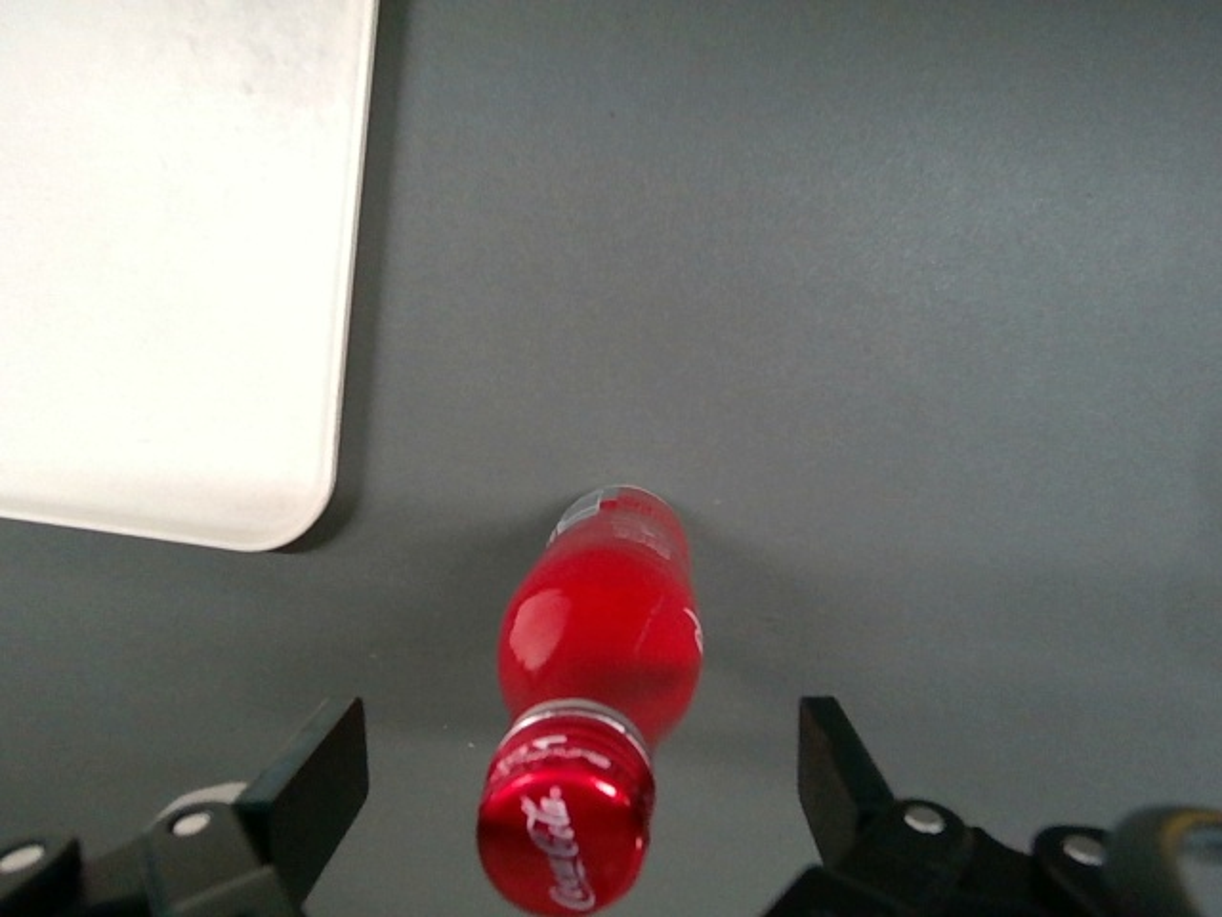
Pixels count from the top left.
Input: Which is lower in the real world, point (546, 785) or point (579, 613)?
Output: Point (579, 613)
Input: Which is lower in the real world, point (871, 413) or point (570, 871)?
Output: Point (871, 413)
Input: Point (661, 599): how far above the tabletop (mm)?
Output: Approx. 124 mm
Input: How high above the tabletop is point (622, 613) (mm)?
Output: Approx. 130 mm
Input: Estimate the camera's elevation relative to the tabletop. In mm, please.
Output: Approx. 289 mm
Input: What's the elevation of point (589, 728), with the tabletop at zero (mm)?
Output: Approx. 171 mm
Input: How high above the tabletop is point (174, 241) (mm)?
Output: Approx. 0 mm
